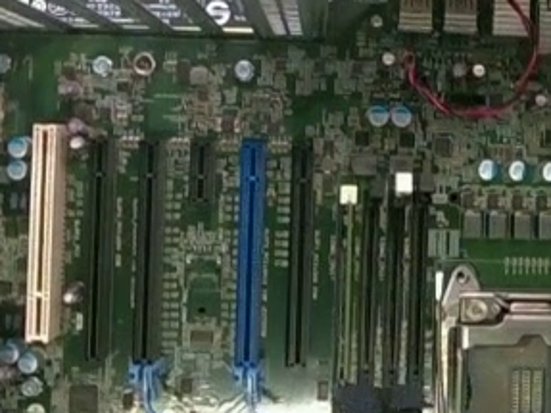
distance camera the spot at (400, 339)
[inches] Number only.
12.4
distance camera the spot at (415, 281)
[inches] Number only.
12.3
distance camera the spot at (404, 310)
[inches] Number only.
12.4
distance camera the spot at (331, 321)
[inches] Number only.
12.5
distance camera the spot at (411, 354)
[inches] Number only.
12.4
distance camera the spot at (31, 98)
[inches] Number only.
12.5
